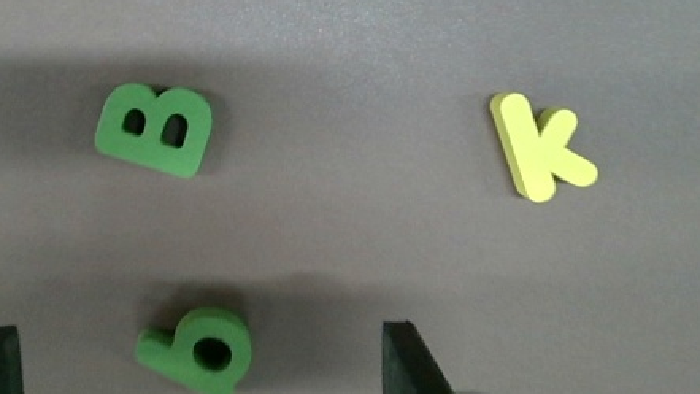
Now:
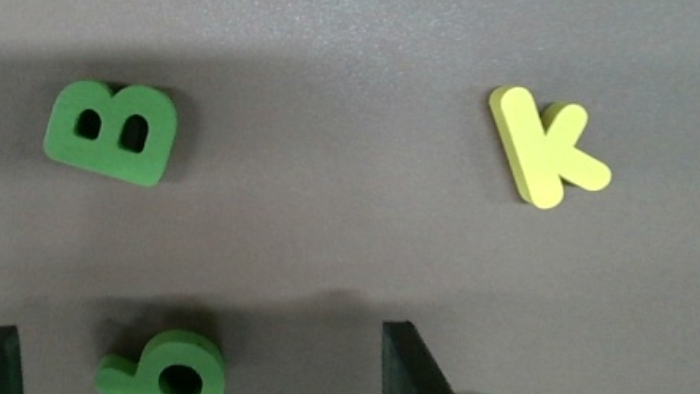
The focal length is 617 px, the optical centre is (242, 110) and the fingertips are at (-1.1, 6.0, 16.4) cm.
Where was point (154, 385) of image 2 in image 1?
[189, 355]
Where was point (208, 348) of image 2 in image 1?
[237, 323]
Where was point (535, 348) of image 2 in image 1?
[529, 330]
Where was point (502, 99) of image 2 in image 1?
[501, 104]
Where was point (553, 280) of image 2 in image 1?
[545, 267]
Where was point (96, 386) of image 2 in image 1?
[135, 356]
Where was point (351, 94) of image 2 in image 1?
[367, 98]
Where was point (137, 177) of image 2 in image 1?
[176, 169]
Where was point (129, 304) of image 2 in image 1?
[166, 282]
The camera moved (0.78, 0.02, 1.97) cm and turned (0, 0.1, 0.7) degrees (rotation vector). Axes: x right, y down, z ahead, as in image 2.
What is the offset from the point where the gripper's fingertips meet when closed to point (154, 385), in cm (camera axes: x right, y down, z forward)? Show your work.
Same point in image 1: (189, 355)
Lens distortion: small
Corrected for the turn = (189, 355) rotated by (0, -0.1, -0.7) degrees = (191, 356)
Parallax in x = 191 − 154 = 37 px
Pixels from centre = 191 − 242 = -51 px
Depth = (focal length × move right − pixels from centre × move ahead) ÷ parallax = (617 × 0.78 − (-51) × 1.97) ÷ 37 = (481.26 − (-100.47)) ÷ 37 = 581.73 ÷ 37 = 15.7 cm
Right of the camera = (x − centre x) × depth ÷ focal length = (154 − 242) × 15.7 ÷ 617 = -2.2 cm
Down from the camera = (y − centre y) × depth ÷ focal length = (385 − 110) × 15.7 ÷ 617 = 7.0 cm
From the fingertips = (right, down, depth) − fingertips = (-2.2, 7.0, 15.7) − (-1.1, 6.0, 16.4) = (-1.1, 1.0, -0.7) cm
If I closed now, would that point be between the fingertips? yes
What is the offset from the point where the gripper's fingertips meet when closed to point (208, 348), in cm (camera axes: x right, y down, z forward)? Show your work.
Same point in image 1: (237, 323)
Lens distortion: small
Corrected for the turn = (237, 323) rotated by (0, -0.1, -0.7) degrees = (239, 323)
Parallax in x = 239 − 208 = 31 px
Pixels from centre = 239 − 242 = -3 px
Depth = (focal length × move right − pixels from centre × move ahead) ÷ parallax = (617 × 0.78 − (-3) × 1.97) ÷ 31 = (481.26 − (-5.91)) ÷ 31 = 487.17 ÷ 31 = 15.7 cm
Right of the camera = (x − centre x) × depth ÷ focal length = (208 − 242) × 15.7 ÷ 617 = -0.9 cm
Down from the camera = (y − centre y) × depth ÷ focal length = (348 − 110) × 15.7 ÷ 617 = 6.1 cm
From the fingertips = (right, down, depth) − fingertips = (-0.9, 6.1, 15.7) − (-1.1, 6.0, 16.4) = (0.2, 0.1, -0.7) cm
If I closed now, would that point be between the fingertips? yes
